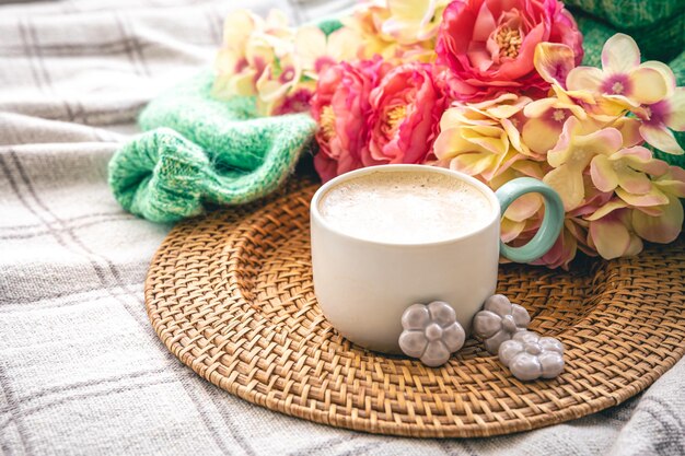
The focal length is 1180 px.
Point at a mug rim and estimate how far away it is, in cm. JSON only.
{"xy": [406, 168], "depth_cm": 62.9}
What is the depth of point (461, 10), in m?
0.657
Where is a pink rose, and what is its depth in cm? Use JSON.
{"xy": [344, 115], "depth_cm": 70.6}
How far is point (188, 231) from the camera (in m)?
0.702
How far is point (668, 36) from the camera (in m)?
0.683
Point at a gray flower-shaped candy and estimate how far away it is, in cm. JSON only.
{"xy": [532, 355], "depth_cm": 56.4}
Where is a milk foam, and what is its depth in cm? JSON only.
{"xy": [406, 207], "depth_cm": 59.8}
